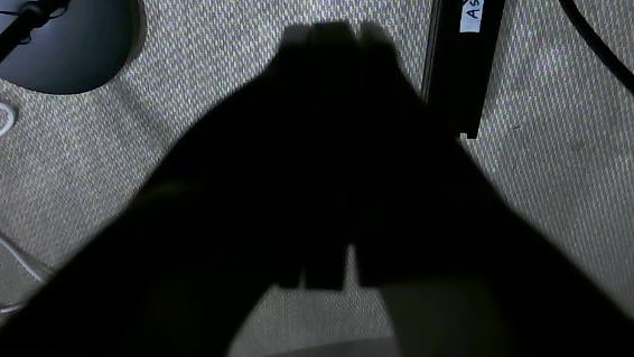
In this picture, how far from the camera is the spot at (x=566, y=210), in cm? 42.2
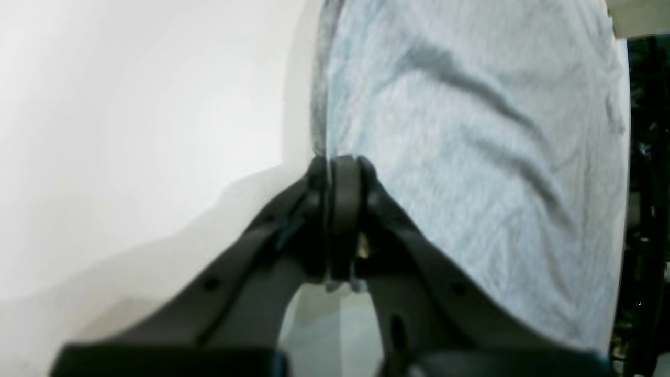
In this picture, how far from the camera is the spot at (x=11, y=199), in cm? 7.6
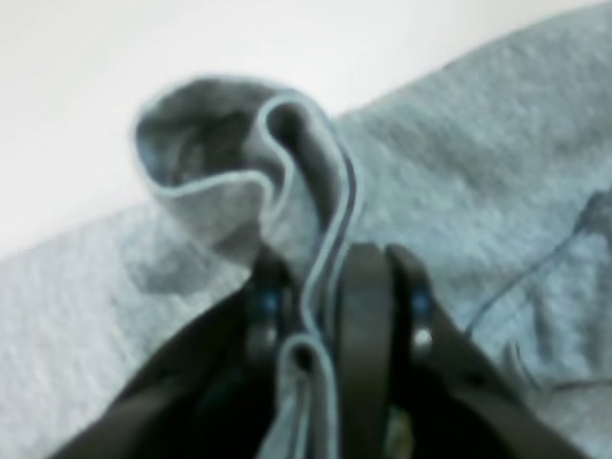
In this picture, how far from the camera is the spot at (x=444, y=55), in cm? 23.4
